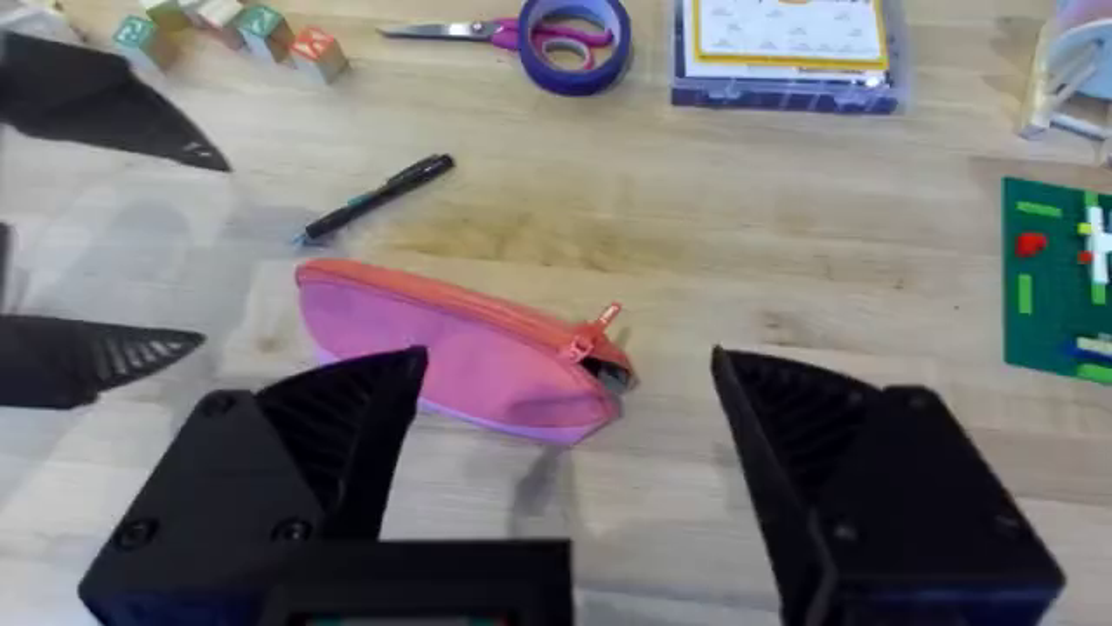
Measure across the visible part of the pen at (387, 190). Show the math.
Actual size ≈ 14.1 cm
Opposite edges: (293, 241), (451, 156)
Size in the image = sqrt((451 - 293)^2 + (241 - 156)^2) = 179 px
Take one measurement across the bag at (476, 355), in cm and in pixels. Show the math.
Actual size ≈ 22.7 cm
Opposite edges: (307, 328), (633, 381)
Size in the image = sqrt((633 - 307)^2 + (381 - 328)^2) = 330 px
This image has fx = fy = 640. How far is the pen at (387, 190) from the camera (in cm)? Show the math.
Distance from the camera = focal length * actual size / size in the image = 640 * 14.1 / 179 = 50.4 cm
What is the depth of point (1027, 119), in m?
0.528
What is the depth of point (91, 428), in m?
0.451
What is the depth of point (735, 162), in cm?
52.5
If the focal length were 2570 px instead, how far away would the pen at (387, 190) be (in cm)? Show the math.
Distance from the camera = focal length * actual size / size in the image = 2570 * 14.1 / 179 = 202.4 cm
